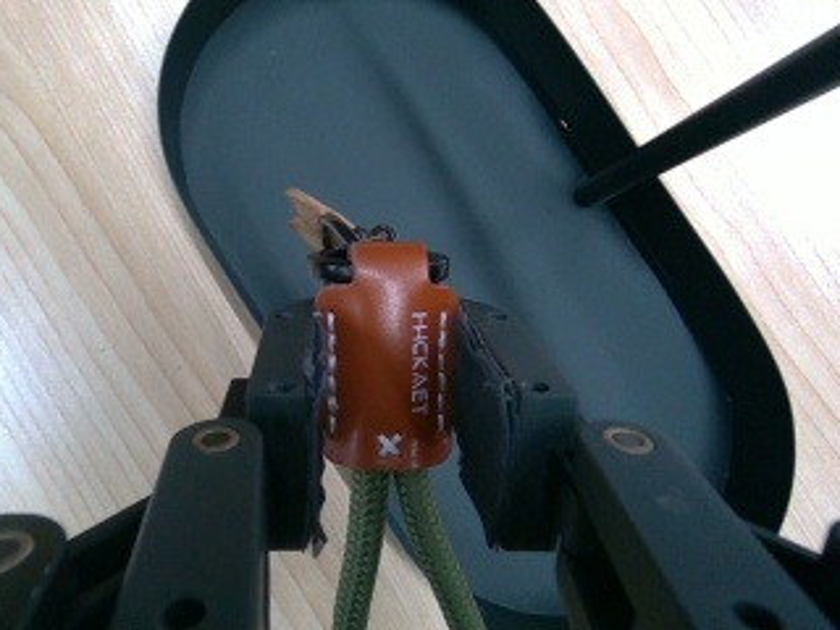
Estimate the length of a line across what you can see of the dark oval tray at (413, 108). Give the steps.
Real size ≈ 23.3 cm
Edge pixels: (166, 66), (739, 302)
Size in pixels = √((739 - 166)² + (302 - 66)²) = 620 px
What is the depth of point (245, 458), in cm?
6.5
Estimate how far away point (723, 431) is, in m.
0.232
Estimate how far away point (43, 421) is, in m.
0.225
